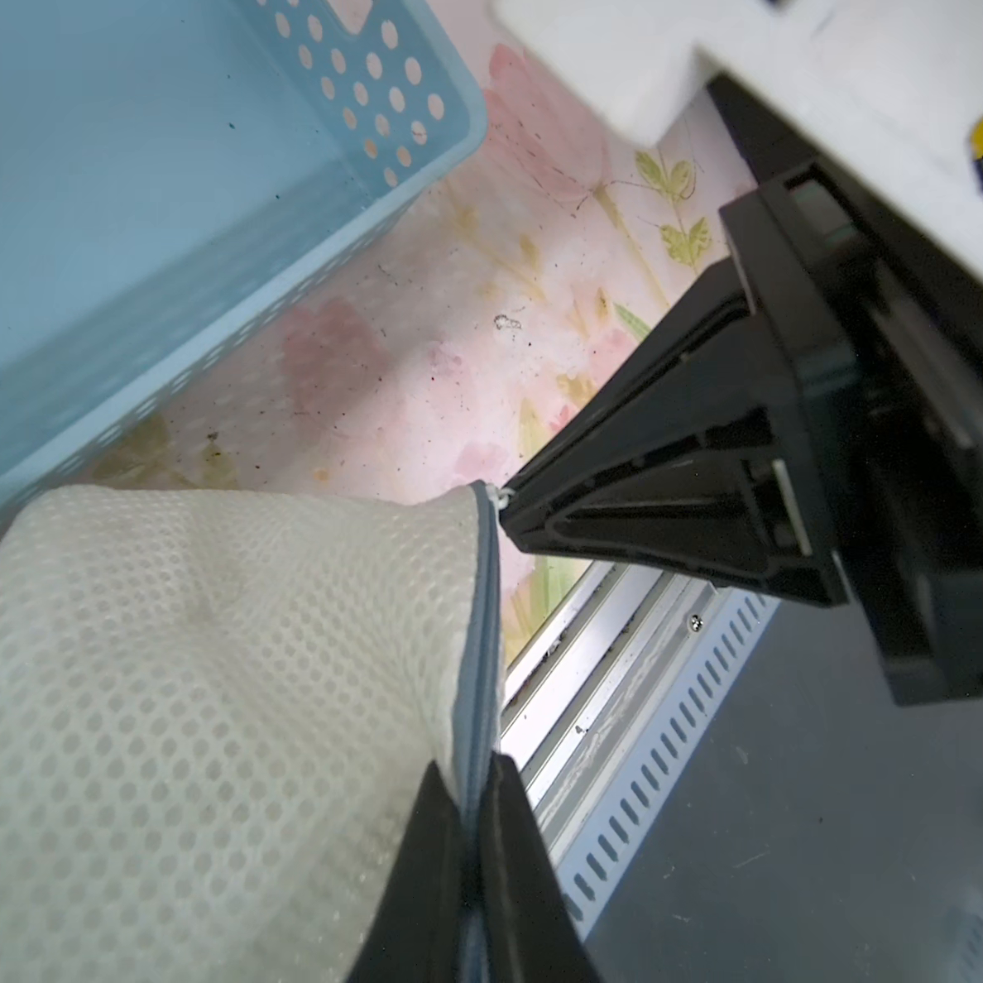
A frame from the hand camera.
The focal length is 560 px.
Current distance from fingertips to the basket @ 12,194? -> approximately 261 millimeters
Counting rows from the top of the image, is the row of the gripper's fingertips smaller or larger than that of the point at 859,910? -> smaller
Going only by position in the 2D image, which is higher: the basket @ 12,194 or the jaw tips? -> the basket @ 12,194
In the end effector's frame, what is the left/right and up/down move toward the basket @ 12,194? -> left: 175 millimeters, then up: 81 millimeters
